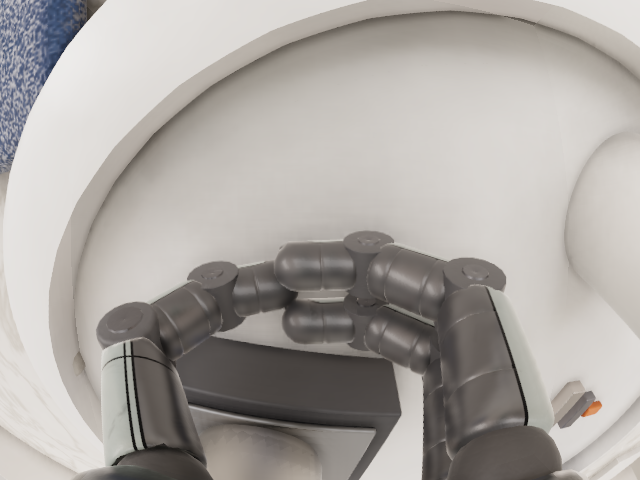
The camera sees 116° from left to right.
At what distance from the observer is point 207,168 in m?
0.115

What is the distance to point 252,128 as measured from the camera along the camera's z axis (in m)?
0.108

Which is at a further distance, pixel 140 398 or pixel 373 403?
pixel 373 403

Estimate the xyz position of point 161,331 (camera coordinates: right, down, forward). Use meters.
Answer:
(-0.045, 0.026, 0.080)

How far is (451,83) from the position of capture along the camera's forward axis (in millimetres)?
97

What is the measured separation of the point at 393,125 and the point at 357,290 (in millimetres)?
59

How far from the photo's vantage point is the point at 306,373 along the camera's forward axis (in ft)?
0.466

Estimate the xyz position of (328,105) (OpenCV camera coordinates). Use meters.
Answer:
(0.003, -0.047, 0.104)

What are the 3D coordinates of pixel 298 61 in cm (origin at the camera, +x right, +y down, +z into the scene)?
(-0.7, -6.1, 9.7)

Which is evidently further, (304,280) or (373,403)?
(373,403)

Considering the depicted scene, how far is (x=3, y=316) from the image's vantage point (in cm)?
18.9

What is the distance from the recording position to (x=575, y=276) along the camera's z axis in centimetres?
13.2

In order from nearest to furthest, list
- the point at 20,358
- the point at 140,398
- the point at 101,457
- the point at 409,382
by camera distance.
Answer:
the point at 140,398 < the point at 409,382 < the point at 20,358 < the point at 101,457

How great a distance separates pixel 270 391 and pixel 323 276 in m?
0.072

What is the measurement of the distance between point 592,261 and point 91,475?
6.67 inches

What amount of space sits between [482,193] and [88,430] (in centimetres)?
32.6

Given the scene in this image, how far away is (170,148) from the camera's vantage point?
11.1cm

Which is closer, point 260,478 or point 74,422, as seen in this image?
point 260,478

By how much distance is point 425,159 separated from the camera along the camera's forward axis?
0.363 feet

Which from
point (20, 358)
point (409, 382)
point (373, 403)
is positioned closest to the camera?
point (373, 403)

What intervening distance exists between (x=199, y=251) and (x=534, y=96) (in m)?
0.154

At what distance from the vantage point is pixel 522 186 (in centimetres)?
11.3
